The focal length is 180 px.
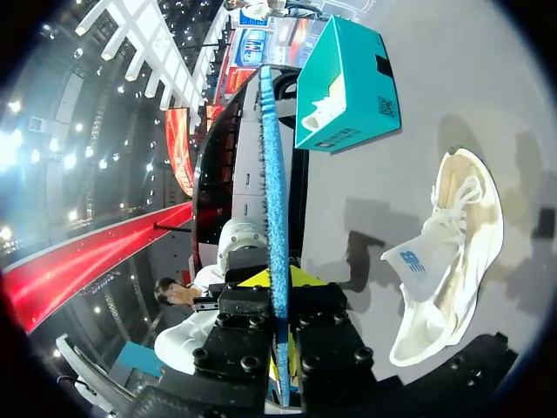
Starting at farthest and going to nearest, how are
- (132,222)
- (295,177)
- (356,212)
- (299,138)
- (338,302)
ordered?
(132,222) → (295,177) → (299,138) → (356,212) → (338,302)

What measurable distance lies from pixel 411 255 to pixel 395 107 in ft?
1.042

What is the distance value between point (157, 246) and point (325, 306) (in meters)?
7.194

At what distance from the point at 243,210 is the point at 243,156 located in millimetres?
755

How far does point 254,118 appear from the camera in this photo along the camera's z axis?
2462 millimetres

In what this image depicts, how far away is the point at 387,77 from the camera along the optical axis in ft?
0.940

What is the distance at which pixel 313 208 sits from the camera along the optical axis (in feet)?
2.726

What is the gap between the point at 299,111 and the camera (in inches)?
24.38

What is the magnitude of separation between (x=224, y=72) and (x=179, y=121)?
2518 mm

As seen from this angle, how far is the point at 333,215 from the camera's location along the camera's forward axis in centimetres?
62.5

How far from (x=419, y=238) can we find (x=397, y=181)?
0.742 ft

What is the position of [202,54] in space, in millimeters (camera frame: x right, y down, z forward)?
(-3222, -5862, 5139)

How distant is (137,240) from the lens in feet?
14.376

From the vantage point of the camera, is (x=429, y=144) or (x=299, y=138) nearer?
(x=429, y=144)

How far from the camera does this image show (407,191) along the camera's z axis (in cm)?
29.6

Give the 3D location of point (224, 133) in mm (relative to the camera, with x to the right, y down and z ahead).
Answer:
(-844, -964, 2449)

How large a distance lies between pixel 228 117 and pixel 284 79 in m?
1.092

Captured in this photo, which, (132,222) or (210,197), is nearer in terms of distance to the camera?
(210,197)

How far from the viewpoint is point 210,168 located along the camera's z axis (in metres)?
2.468

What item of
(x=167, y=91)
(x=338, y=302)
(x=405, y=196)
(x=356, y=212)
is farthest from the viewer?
(x=167, y=91)

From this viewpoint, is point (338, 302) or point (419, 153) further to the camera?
point (419, 153)

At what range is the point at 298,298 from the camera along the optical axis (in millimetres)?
77

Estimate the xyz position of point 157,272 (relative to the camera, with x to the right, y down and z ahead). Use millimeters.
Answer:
(-4617, 2650, 5320)
